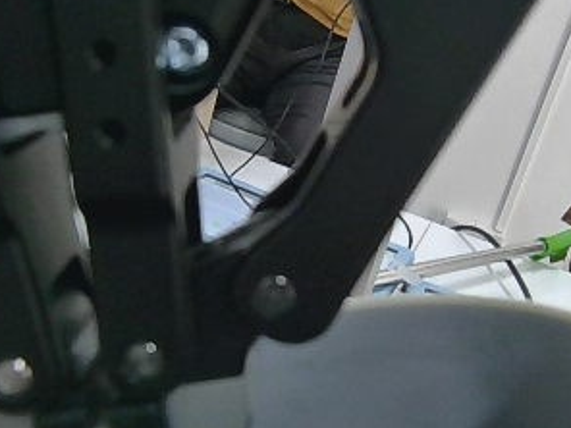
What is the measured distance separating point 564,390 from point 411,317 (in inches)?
1.16

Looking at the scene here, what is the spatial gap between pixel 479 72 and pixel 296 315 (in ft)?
0.13

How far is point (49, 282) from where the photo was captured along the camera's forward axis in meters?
0.12

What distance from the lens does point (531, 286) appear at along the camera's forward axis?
1.16 m

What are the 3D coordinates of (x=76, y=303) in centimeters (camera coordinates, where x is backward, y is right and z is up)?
(-12.0, -2.8, -1.2)

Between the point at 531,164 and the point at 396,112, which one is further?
the point at 531,164

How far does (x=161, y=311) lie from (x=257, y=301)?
0.041 feet

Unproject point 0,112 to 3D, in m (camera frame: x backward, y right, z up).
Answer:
(-0.107, -0.034, 0.012)

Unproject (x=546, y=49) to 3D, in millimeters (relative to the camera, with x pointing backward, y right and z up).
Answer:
(-2352, 696, 439)

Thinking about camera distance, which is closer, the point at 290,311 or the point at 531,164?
the point at 290,311

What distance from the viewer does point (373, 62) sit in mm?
106

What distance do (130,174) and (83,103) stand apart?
1.0 cm

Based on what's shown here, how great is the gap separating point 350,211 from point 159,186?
0.94 inches

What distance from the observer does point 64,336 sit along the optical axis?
4.65 inches

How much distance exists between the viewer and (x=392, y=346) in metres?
0.16

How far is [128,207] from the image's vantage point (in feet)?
0.36

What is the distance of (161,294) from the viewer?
0.372 feet

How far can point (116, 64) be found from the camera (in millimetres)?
103

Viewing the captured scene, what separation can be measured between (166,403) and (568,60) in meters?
2.38

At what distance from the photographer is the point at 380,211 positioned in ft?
0.37
